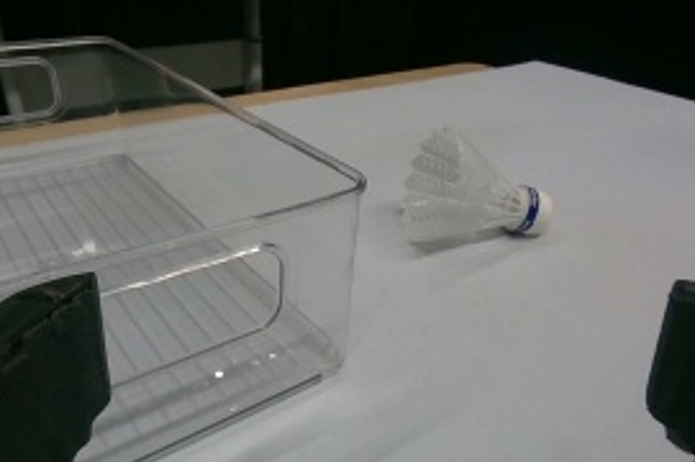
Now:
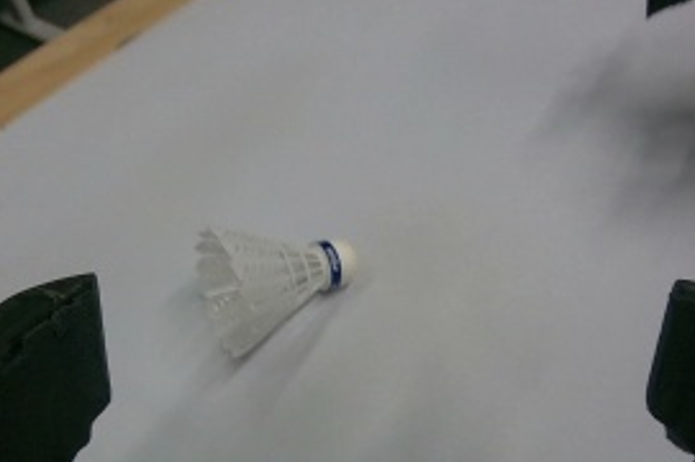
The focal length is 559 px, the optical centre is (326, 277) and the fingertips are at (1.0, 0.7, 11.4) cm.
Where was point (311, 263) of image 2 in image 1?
[513, 198]
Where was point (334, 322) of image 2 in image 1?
[517, 254]
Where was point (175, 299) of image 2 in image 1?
[377, 207]
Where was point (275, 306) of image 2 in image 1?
[467, 223]
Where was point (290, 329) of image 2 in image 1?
[475, 248]
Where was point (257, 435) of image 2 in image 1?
[428, 298]
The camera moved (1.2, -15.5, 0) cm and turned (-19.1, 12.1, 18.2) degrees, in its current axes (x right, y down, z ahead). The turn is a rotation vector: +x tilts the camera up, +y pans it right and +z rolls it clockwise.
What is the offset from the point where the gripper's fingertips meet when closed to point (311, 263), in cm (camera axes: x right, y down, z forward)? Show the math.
Same point in image 1: (513, 198)
Lens distortion: small
With the camera's turn undone = (513, 198) rotated by (19.1, -12.1, -18.2) degrees = (337, -41)
Parallax in y = -41 − 263 = -304 px
Pixels from centre = -41 − 277 = -318 px
Depth = (focal length × move down − pixels from centre × move ahead) ÷ parallax = (559 × (-15.5) − (-318) × 0) ÷ (-304) = (-8664.5 − 0) ÷ (-304) = -8664.5 ÷ (-304) = 28.5 cm
Right of the camera = (x − centre x) × depth ÷ focal length = (311 − 326) × 28.5 ÷ 559 = -0.8 cm
Down from the camera = (y − centre y) × depth ÷ focal length = (263 − 277) × 28.5 ÷ 559 = -0.7 cm
Offset = (right, down, depth) − fingertips = (-0.8, -0.7, 28.5) − (1.0, 0.7, 11.4) = (-1.8, -1.4, 17.1) cm
Between the fingers? no
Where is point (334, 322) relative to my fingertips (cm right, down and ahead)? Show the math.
Same point in image 1: (517, 254)
Lens distortion: small
With the camera's turn undone = (517, 254) rotated by (19.1, -12.1, -18.2) degrees = (356, 22)
Parallax in y = 22 − 322 = -300 px
Pixels from centre = 22 − 277 = -255 px
Depth = (focal length × move down − pixels from centre × move ahead) ÷ parallax = (559 × (-15.5) − (-255) × 0) ÷ (-300) = (-8664.5 − 0) ÷ (-300) = -8664.5 ÷ (-300) = 28.9 cm
Right of the camera = (x − centre x) × depth ÷ focal length = (334 − 326) × 28.9 ÷ 559 = 0.4 cm
Down from the camera = (y − centre y) × depth ÷ focal length = (322 − 277) × 28.9 ÷ 559 = 2.3 cm
Offset = (right, down, depth) − fingertips = (0.4, 2.3, 28.9) − (1.0, 0.7, 11.4) = (-0.6, 1.6, 17.5) cm
Between the fingers? no
